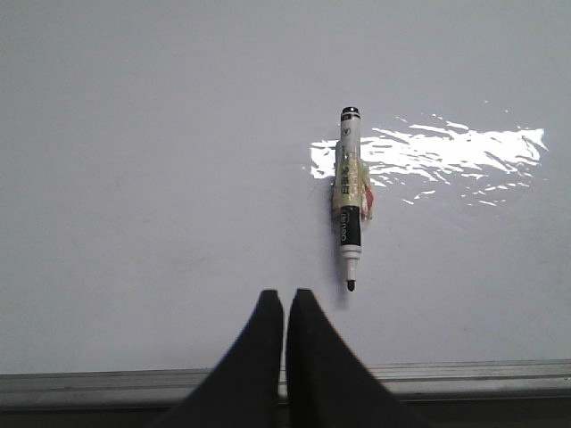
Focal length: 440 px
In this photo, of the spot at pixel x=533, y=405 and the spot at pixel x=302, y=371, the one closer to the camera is the spot at pixel x=302, y=371.
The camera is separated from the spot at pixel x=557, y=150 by three hundred fifty-three millimetres.
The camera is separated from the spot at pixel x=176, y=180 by three hundred forty millimetres.
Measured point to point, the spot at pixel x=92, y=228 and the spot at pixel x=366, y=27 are two hundred eighty-eight millimetres apart.
